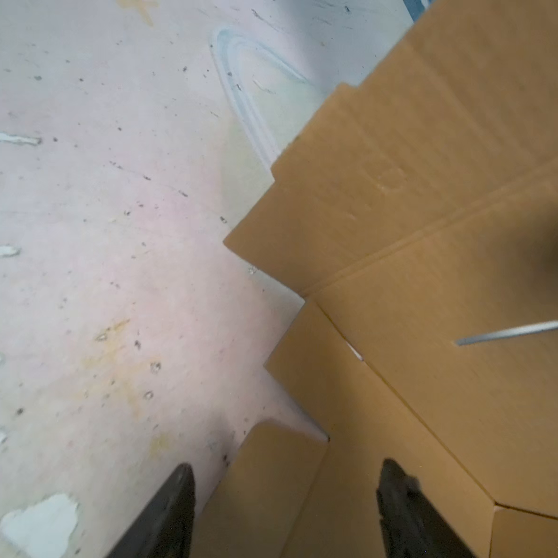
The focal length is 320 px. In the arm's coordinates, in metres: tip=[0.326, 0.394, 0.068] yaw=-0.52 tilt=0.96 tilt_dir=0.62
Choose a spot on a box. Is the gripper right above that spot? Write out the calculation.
Box: at (496, 190)
Where the gripper would land: (222, 461)
Error right in the picture ≈ 0.034 m
Error up in the picture ≈ 0.070 m
Picture right, in the arm's axes = (cos(yaw), sin(yaw)) = (cos(-0.52), sin(-0.52)) = (0.868, -0.497)
Picture up, in the arm's axes = (-sin(yaw), cos(yaw)) = (0.497, 0.868)
Move = error right × picture right + error up × picture up = 0.034 × (0.868, -0.497) + 0.070 × (0.497, 0.868) = (0.064, 0.044) m
New position = tip + move = (0.326, 0.394) + (0.064, 0.044) = (0.390, 0.438) m
Length of the move = √(0.064² + 0.044²) = 0.078 m
Lined up (within 0.02 m)? 0.078 ≥ 0.02, so no
